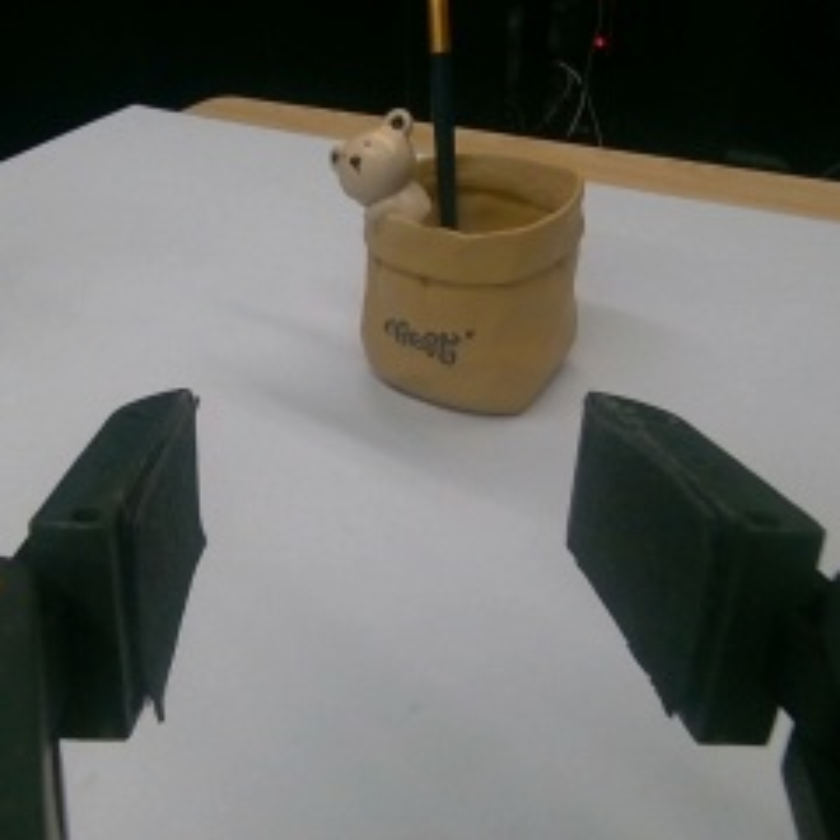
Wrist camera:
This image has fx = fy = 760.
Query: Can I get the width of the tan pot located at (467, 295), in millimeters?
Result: The tan pot located at (467, 295): about 72 mm.
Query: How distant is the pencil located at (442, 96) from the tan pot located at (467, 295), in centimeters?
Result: roughly 8.3 cm
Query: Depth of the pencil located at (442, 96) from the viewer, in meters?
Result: Depth: 0.283 m.
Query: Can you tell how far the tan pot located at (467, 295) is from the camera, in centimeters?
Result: Looks like 25.8 cm.
